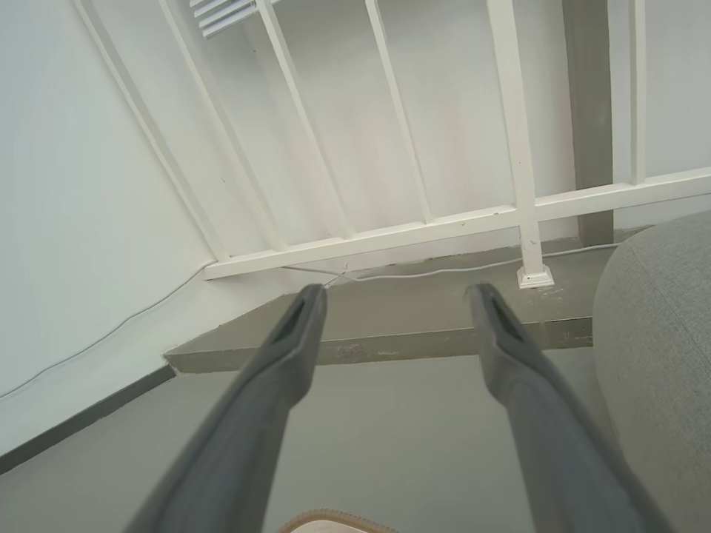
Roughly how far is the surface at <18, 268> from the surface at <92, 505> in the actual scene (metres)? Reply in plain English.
About 0.552 m, straight-line.
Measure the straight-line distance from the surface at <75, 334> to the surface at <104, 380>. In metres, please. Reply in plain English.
Roughly 0.152 m in a straight line.
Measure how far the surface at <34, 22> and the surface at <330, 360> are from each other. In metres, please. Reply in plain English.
I get 0.971 m.
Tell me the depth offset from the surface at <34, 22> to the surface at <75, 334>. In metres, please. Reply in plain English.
0.191 m farther.
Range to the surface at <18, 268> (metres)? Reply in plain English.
The depth is 0.863 m.
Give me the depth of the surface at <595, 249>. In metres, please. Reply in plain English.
Close to 0.807 m.
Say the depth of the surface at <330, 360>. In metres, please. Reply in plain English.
Looks like 0.877 m.
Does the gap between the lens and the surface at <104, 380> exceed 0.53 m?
Yes.
